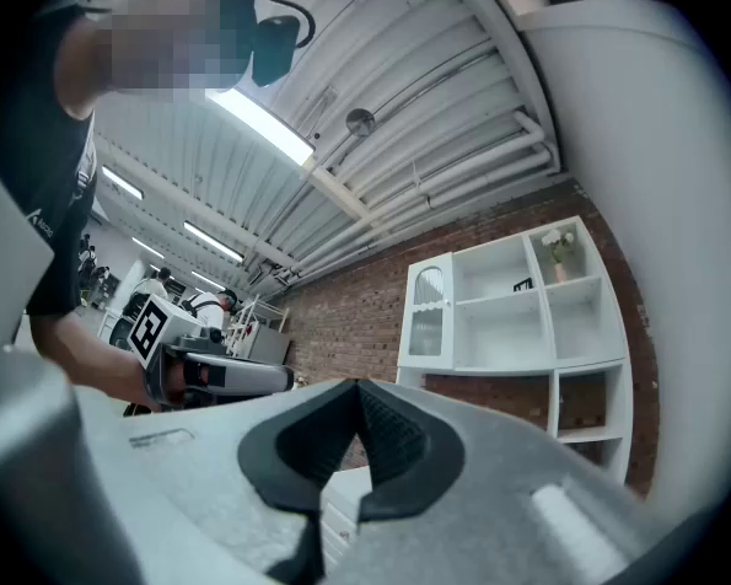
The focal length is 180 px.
Between the surface at 397,215 and the surface at 324,275, the one lying at greater depth is the surface at 324,275.
Between the surface at 324,275 and the surface at 342,205, the distance is 1.38 m.
Comparing how far the surface at 236,143 and the surface at 528,310 are from the camera, the nearer is the surface at 528,310.
Comparing how far the surface at 258,325 and the surface at 359,329 are from the camera, the nearer is the surface at 359,329.
Looking through the camera, the surface at 342,205 is about 1.96 m away.
The Euclidean distance from the surface at 397,215 to the surface at 359,329 measures 1.22 m.
